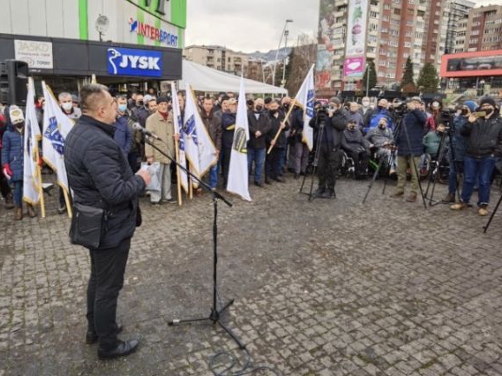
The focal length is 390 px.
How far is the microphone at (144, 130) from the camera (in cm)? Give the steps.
Edges: (133, 122), (159, 139)
Real size across the line of sight ≈ 29.7 cm
Size in pixels = sqrt((159 - 133)^2 + (139 - 122)^2) = 31 px
Distance from the camera = focal length * real size / size in pixels = 390 * 29.7 / 31 = 373.6 cm
